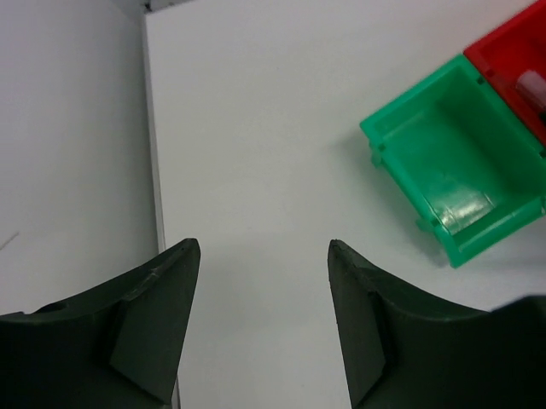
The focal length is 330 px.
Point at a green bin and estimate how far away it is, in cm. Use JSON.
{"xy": [453, 169], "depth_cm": 38.6}
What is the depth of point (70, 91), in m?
0.464
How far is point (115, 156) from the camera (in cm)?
52.9
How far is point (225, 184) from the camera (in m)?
0.460
